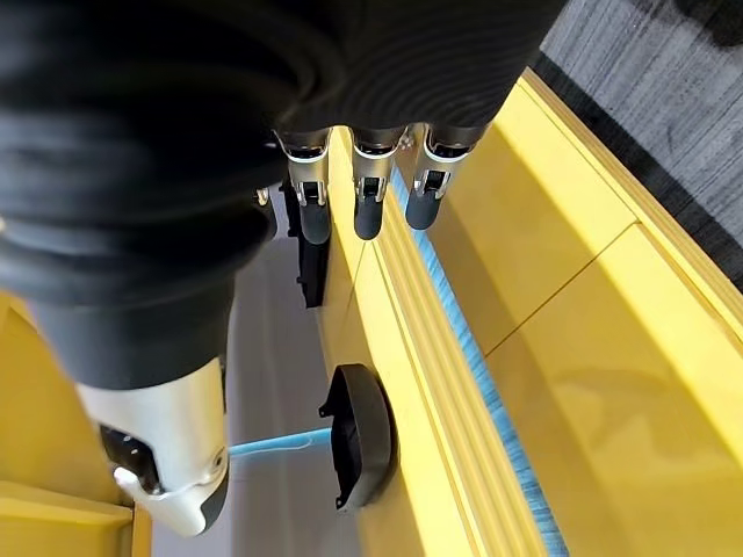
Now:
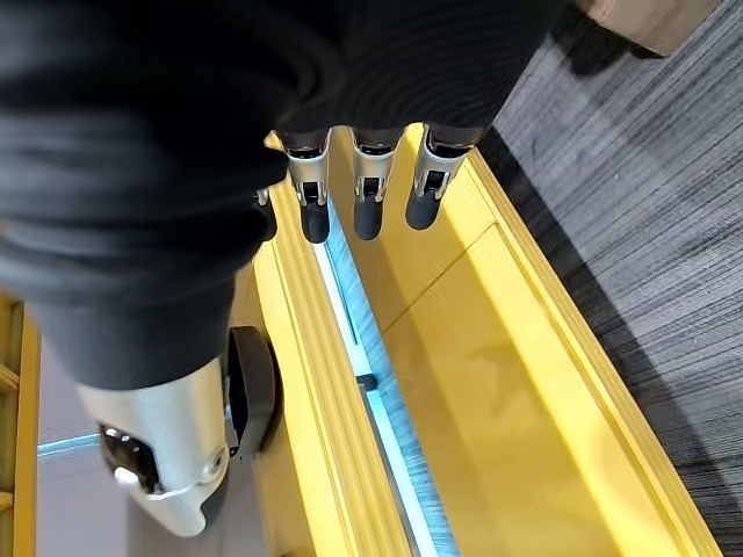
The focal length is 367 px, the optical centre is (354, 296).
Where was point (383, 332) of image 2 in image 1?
[486, 355]
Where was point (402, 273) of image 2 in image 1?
[509, 288]
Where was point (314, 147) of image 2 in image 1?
on the gripper
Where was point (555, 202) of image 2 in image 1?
[707, 194]
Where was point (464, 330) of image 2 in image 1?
[599, 351]
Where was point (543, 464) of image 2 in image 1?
[724, 522]
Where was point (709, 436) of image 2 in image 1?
out of view
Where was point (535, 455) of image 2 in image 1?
[712, 510]
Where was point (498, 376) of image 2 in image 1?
[652, 408]
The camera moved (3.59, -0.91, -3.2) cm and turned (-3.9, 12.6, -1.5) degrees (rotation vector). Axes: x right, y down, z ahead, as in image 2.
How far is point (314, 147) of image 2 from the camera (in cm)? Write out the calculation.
In image 1: it moves with the camera, so can't triangulate
Estimated depth ≈ 13.4 cm
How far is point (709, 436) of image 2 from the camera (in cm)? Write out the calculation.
In image 1: out of view, so can't triangulate
Estimated depth ≈ 51.1 cm
